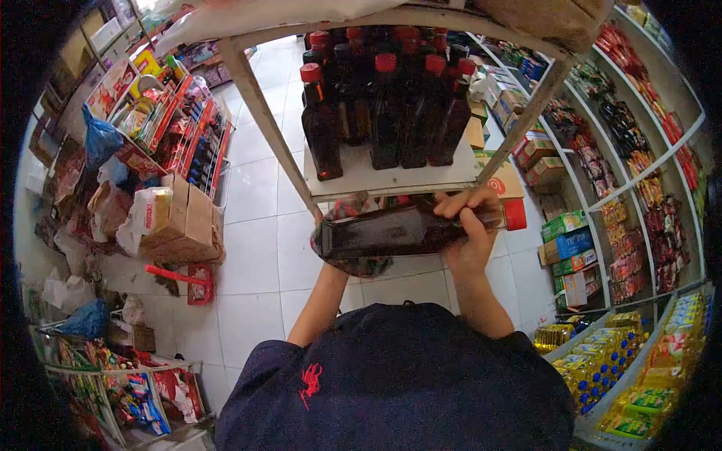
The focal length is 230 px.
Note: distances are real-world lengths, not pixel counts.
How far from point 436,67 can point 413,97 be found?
71mm

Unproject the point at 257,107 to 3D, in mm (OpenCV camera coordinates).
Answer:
(-137, -148, 234)

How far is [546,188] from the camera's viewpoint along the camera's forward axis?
1285 mm

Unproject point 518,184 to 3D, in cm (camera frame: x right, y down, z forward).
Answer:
(56.2, -16.2, 72.2)

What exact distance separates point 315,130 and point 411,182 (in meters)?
0.248

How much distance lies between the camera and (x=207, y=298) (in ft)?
3.950

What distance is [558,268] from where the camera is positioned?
44.55 inches

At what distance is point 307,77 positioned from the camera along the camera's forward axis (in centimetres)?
28.4

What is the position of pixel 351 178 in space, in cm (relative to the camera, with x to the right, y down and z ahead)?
(-3.8, -11.1, 51.5)

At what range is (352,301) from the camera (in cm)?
122.7

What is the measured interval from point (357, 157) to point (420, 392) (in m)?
0.497

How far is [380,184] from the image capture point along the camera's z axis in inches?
20.52

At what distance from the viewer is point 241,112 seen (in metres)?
1.931

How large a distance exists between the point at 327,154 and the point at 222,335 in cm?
140.6

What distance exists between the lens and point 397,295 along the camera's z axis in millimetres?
1285

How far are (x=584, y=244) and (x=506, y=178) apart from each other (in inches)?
38.22

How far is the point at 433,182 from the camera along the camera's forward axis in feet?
1.737
